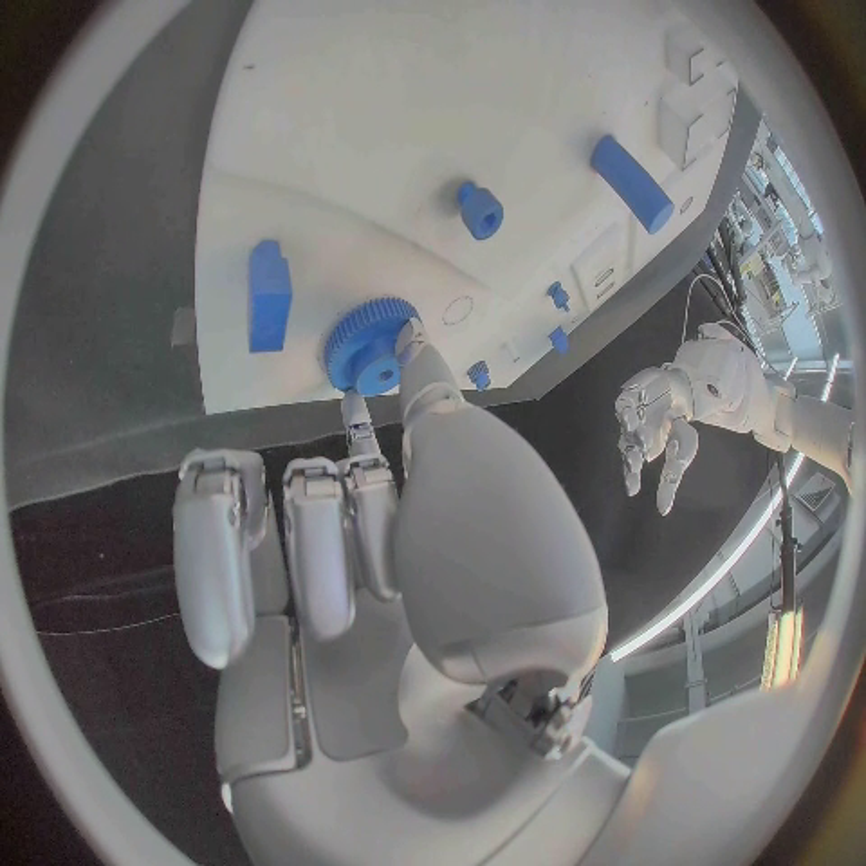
Going by the picture, should the blue block located at column 269, row 293 be shifted left or right to make it more off-centre?
A. left
B. right
-> A
For an observer way out past the blue block located at column 269, row 293 and the gear, facing the camera, which would be the background object, the gear or the blue block located at column 269, row 293?
A. the blue block
B. the gear
-> A
Because of the blue block located at column 269, row 293, which side of the frame is the safe lane, right or left?
A. right
B. left
-> A
